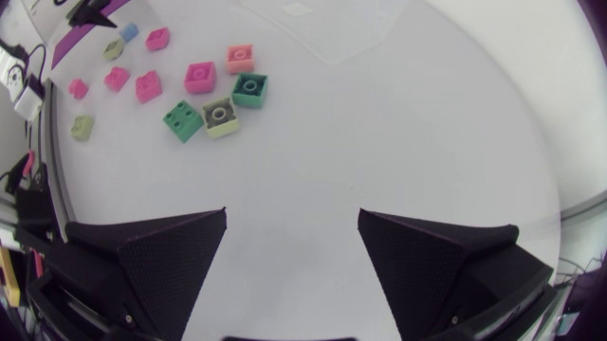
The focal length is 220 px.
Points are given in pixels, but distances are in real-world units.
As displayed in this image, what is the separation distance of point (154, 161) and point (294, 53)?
217 millimetres

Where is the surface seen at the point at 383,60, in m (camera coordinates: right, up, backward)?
(0.130, 0.146, -0.274)

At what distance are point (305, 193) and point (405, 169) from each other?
113mm

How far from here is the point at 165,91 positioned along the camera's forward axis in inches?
8.99

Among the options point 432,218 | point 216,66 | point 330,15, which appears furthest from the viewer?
point 330,15

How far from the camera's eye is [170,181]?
190 millimetres

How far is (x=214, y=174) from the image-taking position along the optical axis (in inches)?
7.73

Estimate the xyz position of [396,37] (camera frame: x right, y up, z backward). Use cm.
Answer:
(17.9, 21.6, -30.5)

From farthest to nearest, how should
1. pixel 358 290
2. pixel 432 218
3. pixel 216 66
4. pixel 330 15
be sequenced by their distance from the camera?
pixel 330 15, pixel 216 66, pixel 432 218, pixel 358 290

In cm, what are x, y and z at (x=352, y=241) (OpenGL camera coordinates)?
(5.3, -7.5, -18.3)

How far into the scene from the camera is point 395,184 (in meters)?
0.206

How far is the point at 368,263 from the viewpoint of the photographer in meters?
0.176

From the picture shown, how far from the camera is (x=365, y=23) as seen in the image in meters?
0.309

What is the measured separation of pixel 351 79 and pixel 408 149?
0.111 metres

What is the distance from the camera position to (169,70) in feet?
0.790

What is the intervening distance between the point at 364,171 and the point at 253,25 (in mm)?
267

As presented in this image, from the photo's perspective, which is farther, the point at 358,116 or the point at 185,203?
the point at 358,116

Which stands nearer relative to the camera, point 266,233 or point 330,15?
point 266,233

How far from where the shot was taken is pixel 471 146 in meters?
0.236

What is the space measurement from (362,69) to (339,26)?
0.103 meters

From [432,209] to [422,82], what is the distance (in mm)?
187

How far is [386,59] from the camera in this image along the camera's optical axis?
276mm

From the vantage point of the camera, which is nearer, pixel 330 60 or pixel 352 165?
pixel 352 165
